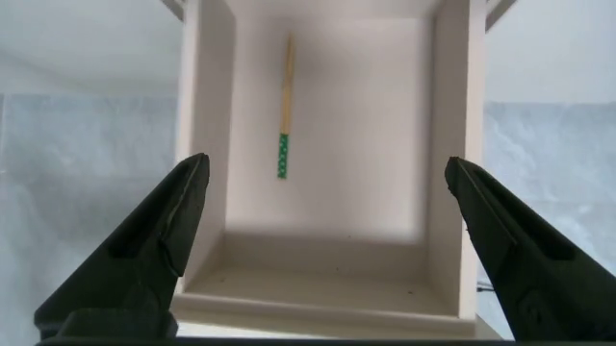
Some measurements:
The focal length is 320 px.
By my estimate, the surface at (x=79, y=246) is 37.9 in from the camera.
By my estimate, the surface at (x=442, y=233) is 16.1 in from the camera.
The distance between the camera and the surface at (x=262, y=91) comes out to 19.9 in.
The real-world distance between the surface at (x=87, y=163) and the surface at (x=442, y=233) is approximately 40.5 in.
